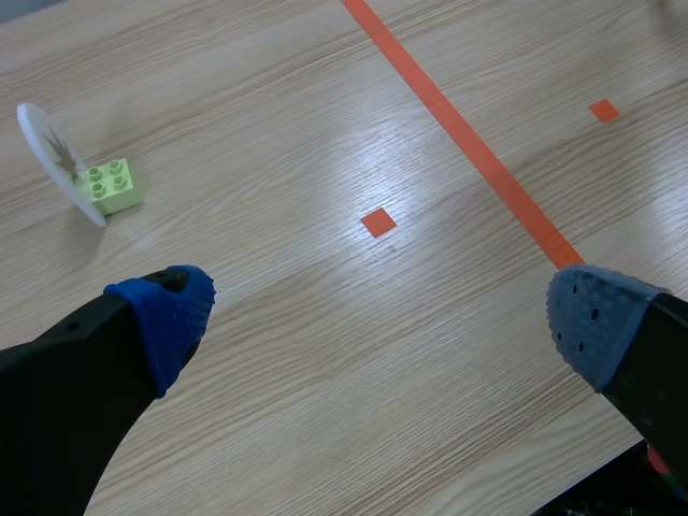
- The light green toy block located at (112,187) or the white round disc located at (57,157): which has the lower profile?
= light green toy block
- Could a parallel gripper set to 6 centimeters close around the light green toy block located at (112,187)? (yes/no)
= Yes.
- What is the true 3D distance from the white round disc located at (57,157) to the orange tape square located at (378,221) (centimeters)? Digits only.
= 22.9
